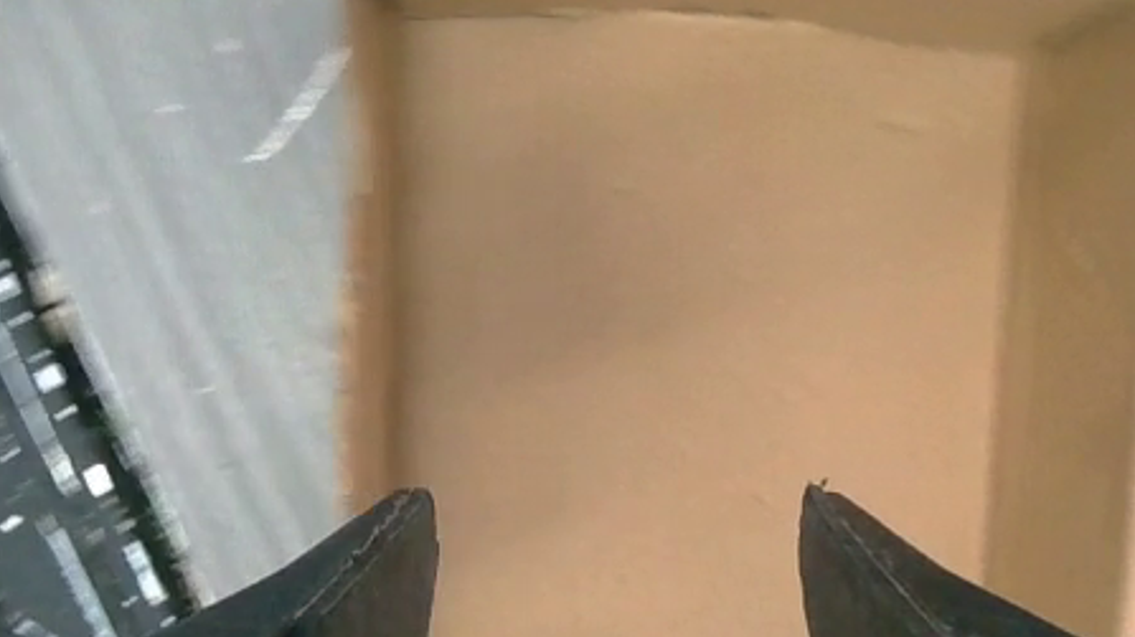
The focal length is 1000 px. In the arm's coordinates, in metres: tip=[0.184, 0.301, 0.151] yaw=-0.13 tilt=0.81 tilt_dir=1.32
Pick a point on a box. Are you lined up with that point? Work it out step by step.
Box: at (742, 214)
Going straight down, the gripper lands at: (552, 415)
Error right in the picture: about 0.054 m
Error up in the picture: about 0.056 m
Picture right, in the arm's axes = (cos(yaw), sin(yaw)) = (cos(-0.13), sin(-0.13)) = (0.992, -0.130)
Picture up, in the arm's axes = (-sin(yaw), cos(yaw)) = (0.130, 0.992)
Move = error right * picture right + error up * picture up = 0.054 * (0.992, -0.130) + 0.056 * (0.130, 0.992) = (0.061, 0.049) m
Target = tip + move = (0.184, 0.301) + (0.061, 0.049) = (0.245, 0.350) m
Distance to move = sqrt(0.061^2 + 0.049^2) = 0.078 m
Lined up (within 0.02 m)? 0.078 >= 0.02, so no
